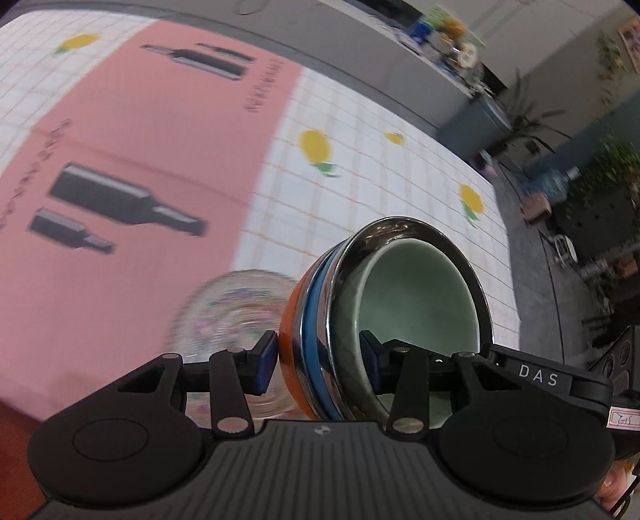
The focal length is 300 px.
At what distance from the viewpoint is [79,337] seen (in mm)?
174

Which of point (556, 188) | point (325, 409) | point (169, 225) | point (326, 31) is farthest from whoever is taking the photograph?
point (556, 188)

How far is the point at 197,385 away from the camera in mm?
88

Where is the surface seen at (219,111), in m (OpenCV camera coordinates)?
(-0.123, -0.190, 0.317)

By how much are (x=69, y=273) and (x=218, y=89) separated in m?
0.29

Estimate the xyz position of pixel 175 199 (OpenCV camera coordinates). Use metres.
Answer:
(-0.137, -0.064, 0.256)

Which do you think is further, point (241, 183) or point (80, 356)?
point (241, 183)

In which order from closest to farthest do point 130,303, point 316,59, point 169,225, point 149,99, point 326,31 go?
point 130,303, point 169,225, point 149,99, point 326,31, point 316,59

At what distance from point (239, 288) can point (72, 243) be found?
159mm

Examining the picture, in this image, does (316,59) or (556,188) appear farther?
(556,188)

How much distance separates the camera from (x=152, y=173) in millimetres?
251

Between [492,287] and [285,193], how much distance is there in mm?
393

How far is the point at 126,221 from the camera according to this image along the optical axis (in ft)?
0.74

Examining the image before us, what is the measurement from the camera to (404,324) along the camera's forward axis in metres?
0.17

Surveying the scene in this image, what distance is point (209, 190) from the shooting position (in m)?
0.28

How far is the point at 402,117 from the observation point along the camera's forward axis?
1.36m

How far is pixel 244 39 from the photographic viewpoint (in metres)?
1.04

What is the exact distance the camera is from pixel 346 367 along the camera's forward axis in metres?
0.11

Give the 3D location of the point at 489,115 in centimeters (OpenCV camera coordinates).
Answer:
(83.5, -74.8, 116.4)

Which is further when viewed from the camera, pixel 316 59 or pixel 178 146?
pixel 316 59

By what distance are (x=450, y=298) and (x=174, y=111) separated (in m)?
0.34

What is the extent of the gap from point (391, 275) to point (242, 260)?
0.15m

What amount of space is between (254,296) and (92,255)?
14.9cm
